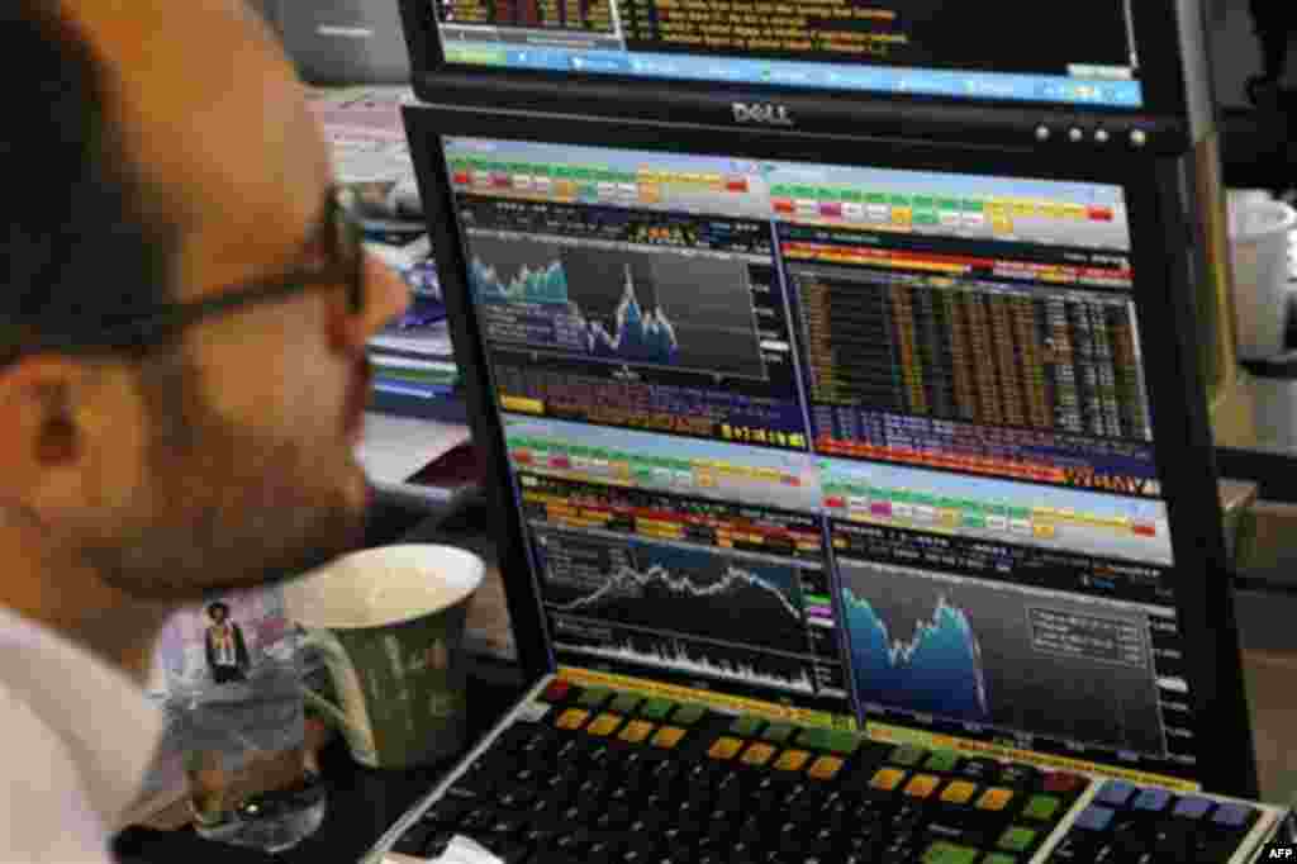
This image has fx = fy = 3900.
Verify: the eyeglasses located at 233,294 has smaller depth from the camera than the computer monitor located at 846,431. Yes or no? Yes
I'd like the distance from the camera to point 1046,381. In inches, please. Maybe 71.8 in.
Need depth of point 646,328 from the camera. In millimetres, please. It's 1933 mm away.
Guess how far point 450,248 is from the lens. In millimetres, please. Point 450,248 sits about 1992 mm away.
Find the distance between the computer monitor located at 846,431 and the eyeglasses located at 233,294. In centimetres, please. That's roughly 57.0 cm.
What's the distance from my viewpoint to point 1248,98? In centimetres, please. The camera is 267.7 cm from point 1248,98.
